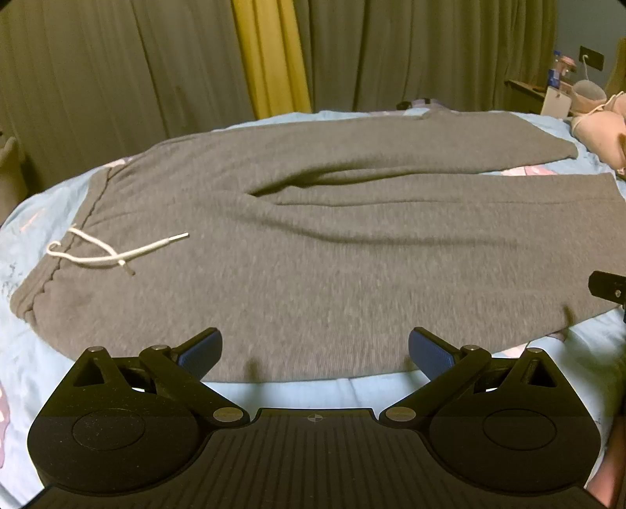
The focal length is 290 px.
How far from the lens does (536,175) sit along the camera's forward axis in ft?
1.13

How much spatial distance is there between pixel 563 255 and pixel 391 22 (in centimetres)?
118.3

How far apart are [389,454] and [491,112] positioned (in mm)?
748

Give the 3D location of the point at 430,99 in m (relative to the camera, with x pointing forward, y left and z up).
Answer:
(1.152, -0.529, 0.745)

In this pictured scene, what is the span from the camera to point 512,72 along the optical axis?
100.5cm

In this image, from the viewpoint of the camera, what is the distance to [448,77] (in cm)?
107.0

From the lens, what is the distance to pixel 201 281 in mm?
251

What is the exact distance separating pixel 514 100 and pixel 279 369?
1.59 m

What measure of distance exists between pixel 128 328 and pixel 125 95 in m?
1.21

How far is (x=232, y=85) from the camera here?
97.2 centimetres

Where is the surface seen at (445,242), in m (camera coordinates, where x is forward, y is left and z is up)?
(0.268, -0.124, 0.017)

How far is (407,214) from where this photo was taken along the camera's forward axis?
0.980 ft

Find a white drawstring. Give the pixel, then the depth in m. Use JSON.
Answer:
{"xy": [114, 255], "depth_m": 0.273}

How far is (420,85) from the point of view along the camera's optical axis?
43.43 inches

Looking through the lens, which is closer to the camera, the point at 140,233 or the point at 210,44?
the point at 140,233

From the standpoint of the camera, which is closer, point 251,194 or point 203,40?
point 251,194

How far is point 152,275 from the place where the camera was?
0.26 metres

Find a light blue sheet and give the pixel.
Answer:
(59, 204)

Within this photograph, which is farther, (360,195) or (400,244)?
(360,195)
